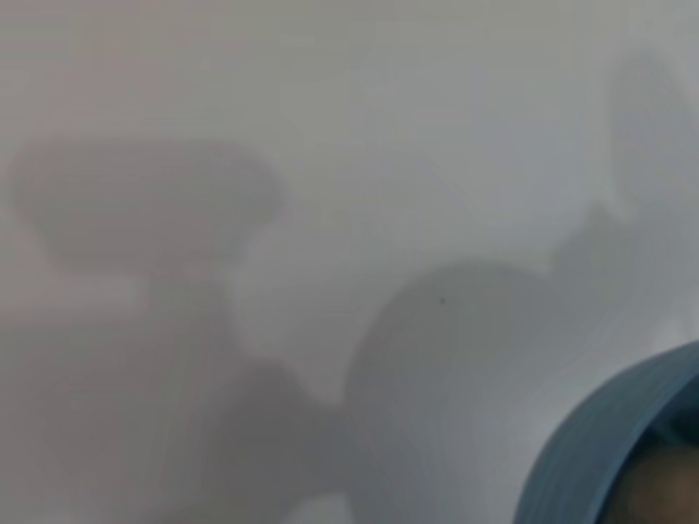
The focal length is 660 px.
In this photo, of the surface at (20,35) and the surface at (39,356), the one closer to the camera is the surface at (39,356).
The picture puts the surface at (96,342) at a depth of 25.3 cm.
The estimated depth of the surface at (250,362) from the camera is 26.8 cm.
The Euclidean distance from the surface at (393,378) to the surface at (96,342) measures 12.1 cm.
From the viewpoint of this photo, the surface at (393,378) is 28.5 cm away.
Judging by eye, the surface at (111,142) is 28.1 cm from the camera.
